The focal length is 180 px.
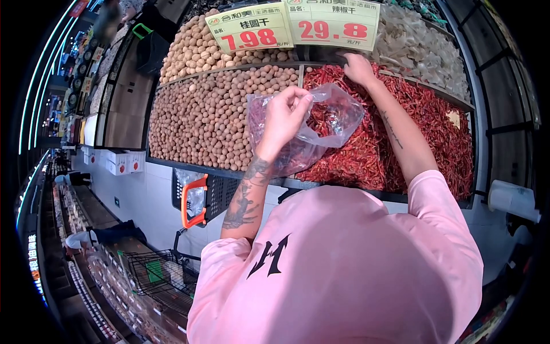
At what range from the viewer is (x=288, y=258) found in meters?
0.216

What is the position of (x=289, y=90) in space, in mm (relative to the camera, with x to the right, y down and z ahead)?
(18, -142, 295)

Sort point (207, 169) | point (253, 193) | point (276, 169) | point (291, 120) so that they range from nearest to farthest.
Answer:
point (291, 120) < point (253, 193) < point (276, 169) < point (207, 169)

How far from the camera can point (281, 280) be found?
18.3cm

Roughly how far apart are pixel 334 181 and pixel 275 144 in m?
0.298

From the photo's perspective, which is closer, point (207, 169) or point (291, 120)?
point (291, 120)

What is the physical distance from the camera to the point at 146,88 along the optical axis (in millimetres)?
1565

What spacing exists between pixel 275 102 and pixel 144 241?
3.245m

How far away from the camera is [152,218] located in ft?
6.355

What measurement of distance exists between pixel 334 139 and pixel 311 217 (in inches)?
7.26

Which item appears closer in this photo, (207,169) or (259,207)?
(259,207)

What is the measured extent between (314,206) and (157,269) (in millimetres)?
1549

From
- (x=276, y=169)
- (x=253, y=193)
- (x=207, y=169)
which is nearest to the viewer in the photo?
(x=253, y=193)

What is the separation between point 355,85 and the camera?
0.451 meters

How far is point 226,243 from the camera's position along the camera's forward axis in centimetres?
32.4

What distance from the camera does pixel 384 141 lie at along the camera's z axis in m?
0.457

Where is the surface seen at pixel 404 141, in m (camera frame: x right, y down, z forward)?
(0.257, -0.056, 0.292)

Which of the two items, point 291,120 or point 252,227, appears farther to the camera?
point 252,227

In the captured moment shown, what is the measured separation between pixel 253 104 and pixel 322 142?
0.266 m

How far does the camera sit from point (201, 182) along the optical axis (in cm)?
91.2

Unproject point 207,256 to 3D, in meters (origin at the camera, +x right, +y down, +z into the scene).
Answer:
(-0.148, 0.180, 0.307)

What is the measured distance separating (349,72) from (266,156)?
1.054 feet

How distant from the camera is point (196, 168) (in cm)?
64.6
